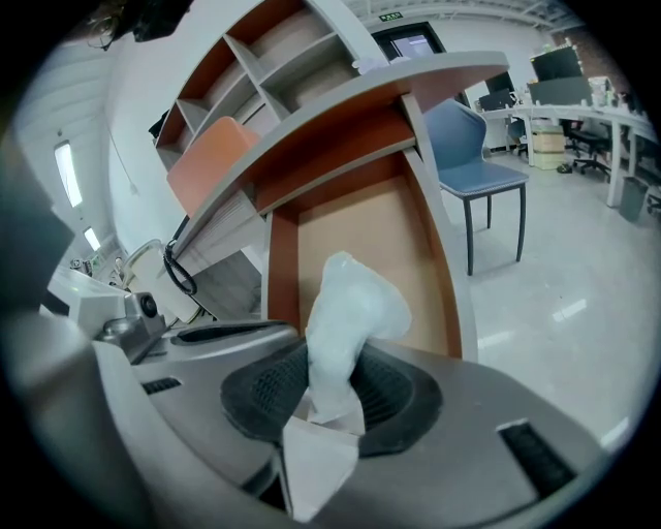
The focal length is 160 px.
**So how far away from us is the crumpled tissue located at column 350, row 305 in this picture? Answer in centimeters. Answer in a sentence.**
That's 10.0 centimetres.

**Q: distance between the orange panel located at column 208, row 160 and point column 257, row 145? Answer in centimeters. Tell me briefly.**
About 11.7 centimetres apart.

**Please report the distance between the lens and point column 257, row 145. Answer in centimeters. Answer in a sentence.**
It's 10.5 centimetres away.

**Range to the orange panel located at column 208, row 160? Answer in centimeters. Tell me briefly.**
About 15.1 centimetres from the camera.

**Give me the depth of the open desk drawer located at column 356, row 222. Answer in centimeters. Tell me briefly.**
Depth: 20.0 centimetres.

**what is distance between the open desk drawer located at column 356, row 222 and the crumpled tissue located at column 350, row 305
Answer in centimeters. Answer in a sentence.**
I'd say 12.8 centimetres.

**Need depth of point column 375, row 236 from the camera. Answer in centimeters. Tell me briefly.**
Maybe 18.4 centimetres.

**What is the distance between the camera and point column 333, row 249? Answer in centimeters. Tell me briefly.**
Around 20.5 centimetres.

